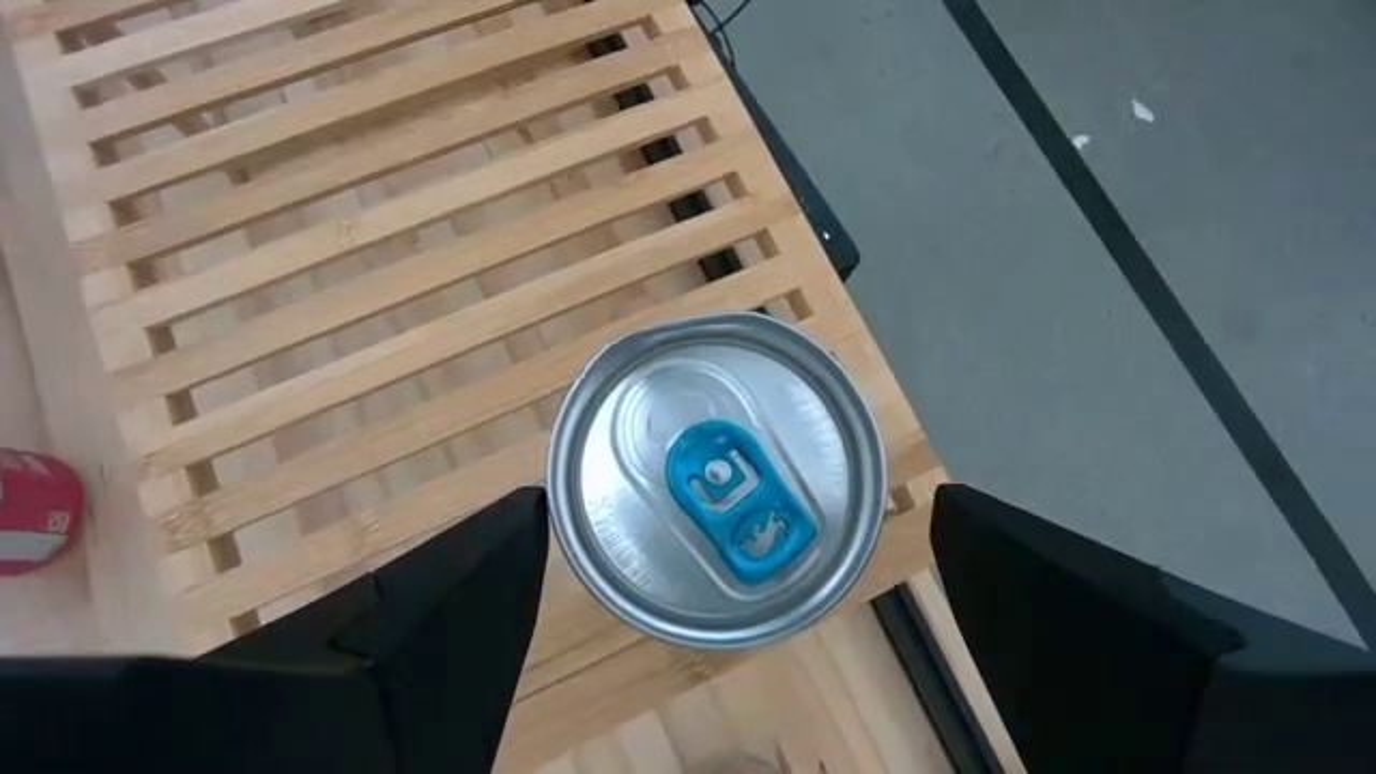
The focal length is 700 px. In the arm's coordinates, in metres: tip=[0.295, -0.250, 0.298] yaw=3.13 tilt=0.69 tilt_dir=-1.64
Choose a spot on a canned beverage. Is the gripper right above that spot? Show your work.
Canned beverage: pixel (714, 484)
Where the gripper would land: (747, 510)
Offset right in the picture ≈ -0.006 m
Offset up in the picture ≈ 0.003 m
Picture right, in the arm's axes = (cos(yaw), sin(yaw)) = (cos(3.13), sin(3.13)) = (-1.000, 0.012)
Picture up, in the arm's axes = (-sin(yaw), cos(yaw)) = (-0.012, -1.000)
Move = offset right × picture right + offset up × picture up = -0.006 × (-1.000, 0.012) + 0.003 × (-0.012, -1.000) = (0.006, -0.003) m
New position = tip + move = (0.295, -0.250) + (0.006, -0.003) = (0.301, -0.253) m
Length of the move = √(0.006² + (-0.003)²) = 0.007 m
Lined up (within 0.02 m)? 0.007 < 0.02, so yes
